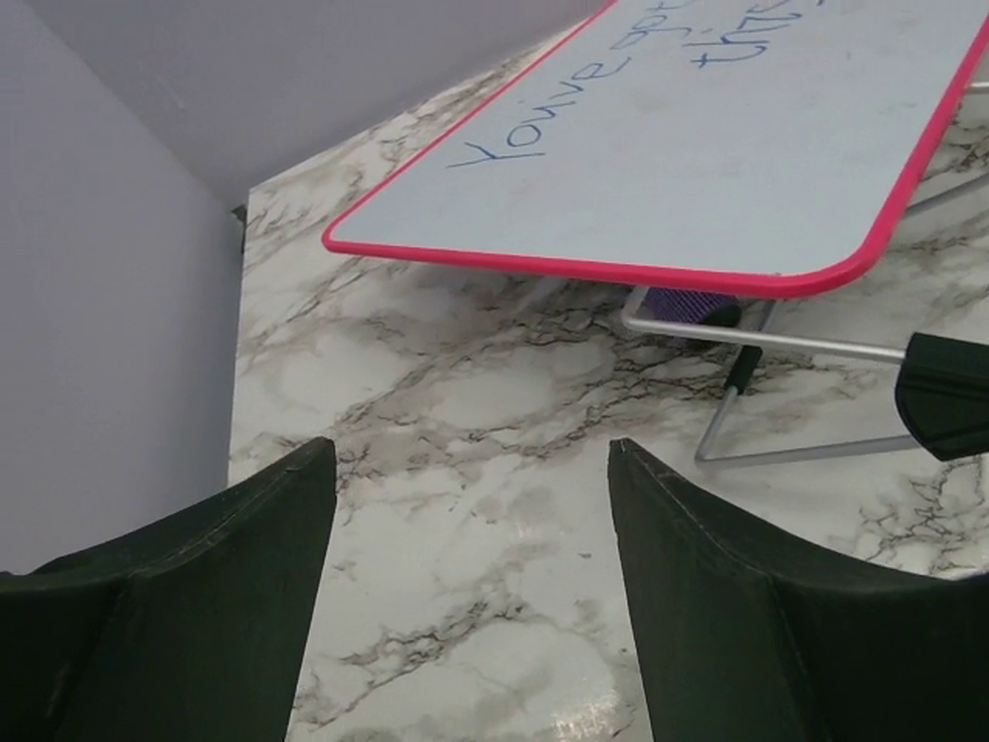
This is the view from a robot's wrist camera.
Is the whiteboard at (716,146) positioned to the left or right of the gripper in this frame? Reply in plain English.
Horizontally, the whiteboard at (716,146) is offset from the gripper to the right.
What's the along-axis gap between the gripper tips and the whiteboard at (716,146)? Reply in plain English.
To be level with the whiteboard at (716,146), the gripper must still advance 16 cm.
